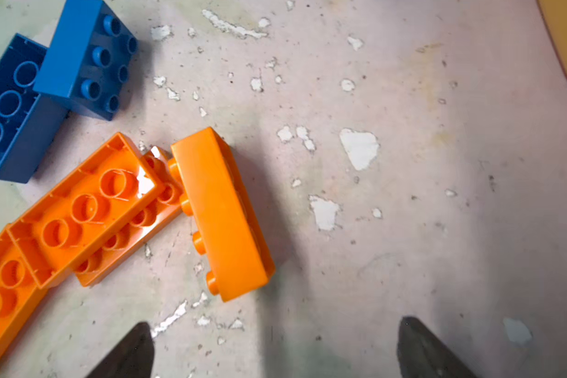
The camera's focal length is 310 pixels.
> In the picture, would the orange lego at pixel x=228, y=238 be moved right or left to get to the orange brick at pixel x=114, y=184?
[a] right
[b] left
[b]
> Assess: does a 3 centimeters forward motion of the gripper leave the fingertips short of the orange brick at pixel x=114, y=184?
[a] No
[b] Yes
[b]
> Is it true that advancing the gripper 6 centimeters would make its fingertips overshoot the orange lego at pixel x=228, y=238?
[a] No
[b] Yes
[b]
> To avoid the orange brick at pixel x=114, y=184, does the gripper need to move down or up in the image?
[a] down
[b] up
[a]
